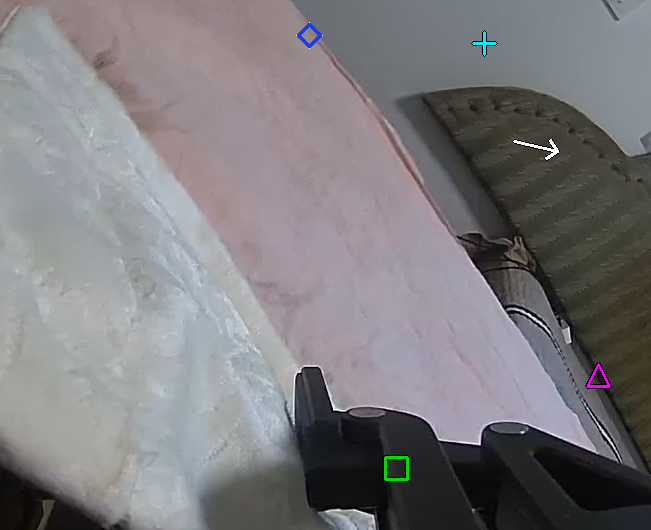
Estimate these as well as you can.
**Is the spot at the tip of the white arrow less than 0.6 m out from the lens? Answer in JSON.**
{"estimate": false}

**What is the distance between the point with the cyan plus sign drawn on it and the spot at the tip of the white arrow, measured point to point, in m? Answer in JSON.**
{"estimate_m": 0.29}

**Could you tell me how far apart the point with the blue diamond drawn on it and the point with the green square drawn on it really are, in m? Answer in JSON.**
{"estimate_m": 0.65}

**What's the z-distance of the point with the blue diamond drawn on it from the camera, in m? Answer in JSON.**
{"estimate_m": 0.67}

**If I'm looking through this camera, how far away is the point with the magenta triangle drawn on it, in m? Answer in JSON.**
{"estimate_m": 1.62}

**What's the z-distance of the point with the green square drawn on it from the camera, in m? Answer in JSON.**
{"estimate_m": 0.09}

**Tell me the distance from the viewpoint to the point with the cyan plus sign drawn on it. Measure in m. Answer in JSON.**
{"estimate_m": 1.36}

